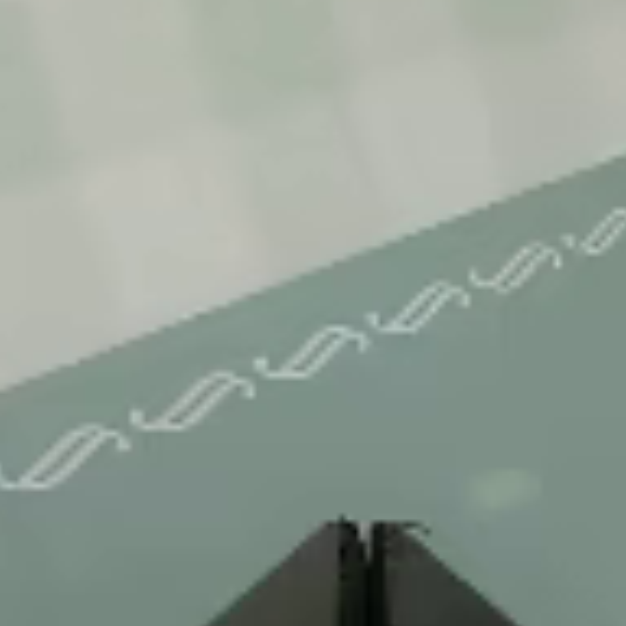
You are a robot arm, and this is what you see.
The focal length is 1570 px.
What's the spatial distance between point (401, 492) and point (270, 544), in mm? 40 mm
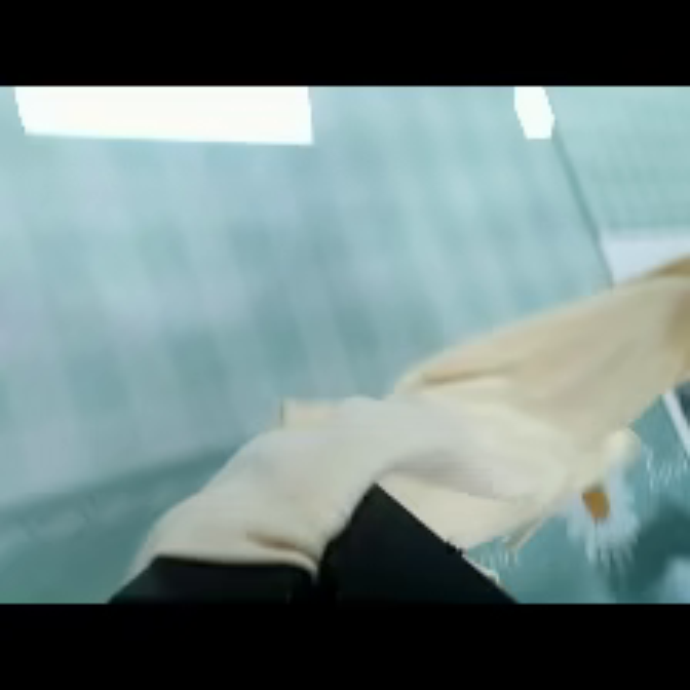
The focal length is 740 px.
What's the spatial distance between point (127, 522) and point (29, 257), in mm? 189 mm
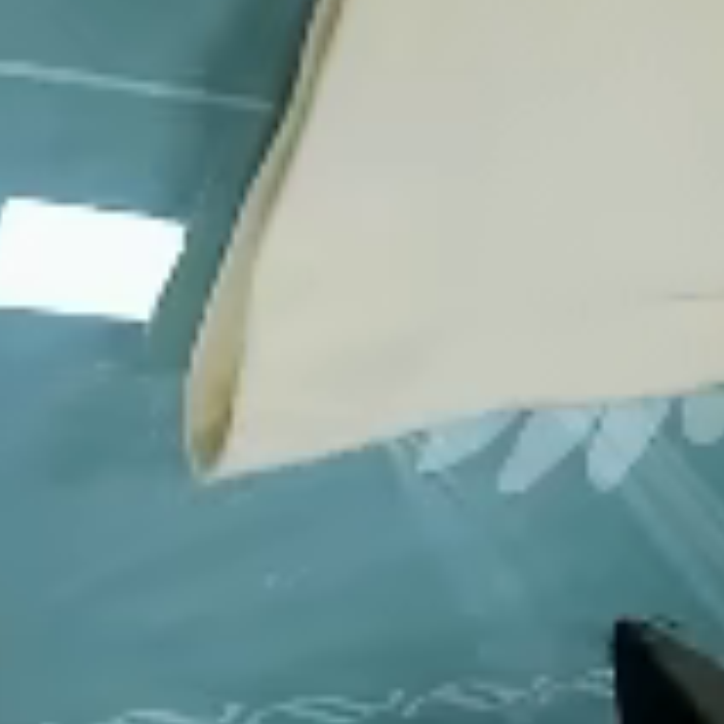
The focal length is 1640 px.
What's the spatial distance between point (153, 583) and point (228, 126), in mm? 85 mm
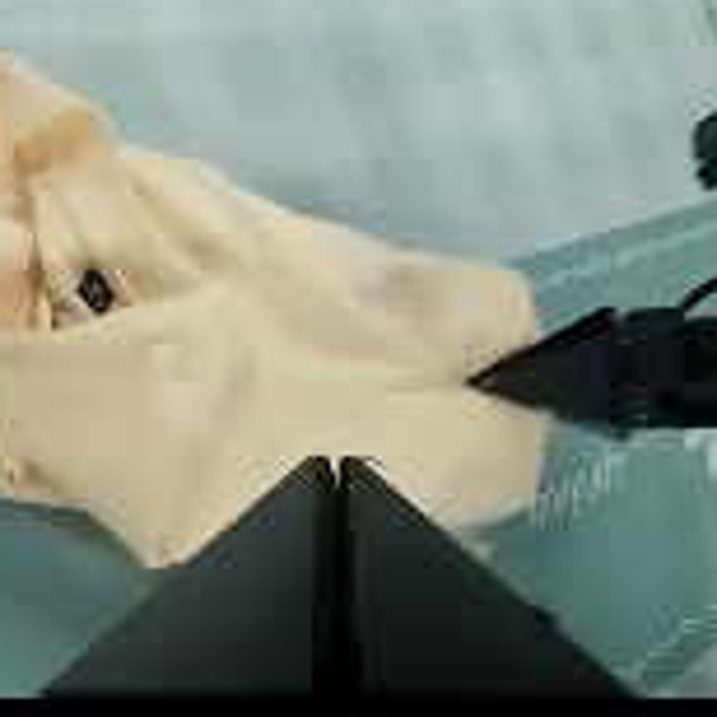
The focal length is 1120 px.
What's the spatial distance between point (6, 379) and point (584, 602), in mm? 369 mm
